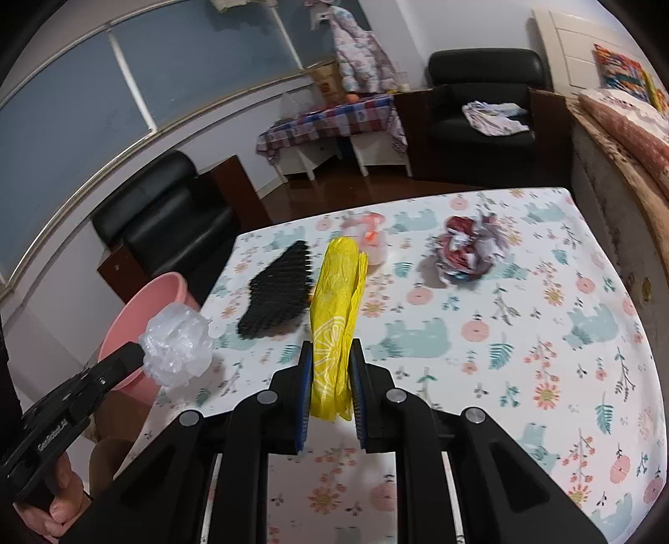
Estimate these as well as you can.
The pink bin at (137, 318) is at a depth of 384 mm.
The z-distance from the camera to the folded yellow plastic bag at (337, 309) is 117 mm.
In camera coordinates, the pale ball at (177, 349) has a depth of 139 mm.
